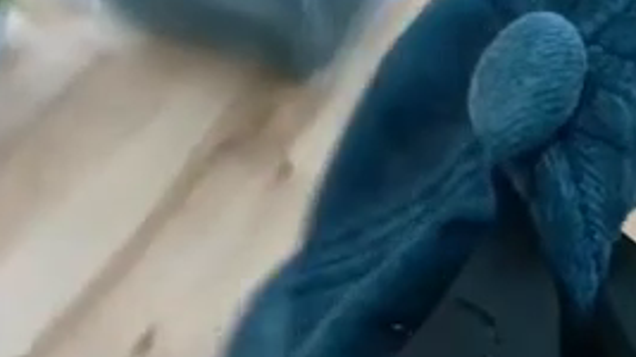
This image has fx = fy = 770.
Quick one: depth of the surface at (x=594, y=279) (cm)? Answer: 8.0 cm
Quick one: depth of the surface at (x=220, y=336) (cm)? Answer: 50.8 cm
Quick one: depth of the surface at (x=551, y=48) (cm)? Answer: 9.4 cm
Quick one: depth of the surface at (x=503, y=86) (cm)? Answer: 9.6 cm
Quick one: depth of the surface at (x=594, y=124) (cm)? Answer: 9.2 cm
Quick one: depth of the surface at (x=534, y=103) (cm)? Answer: 9.3 cm
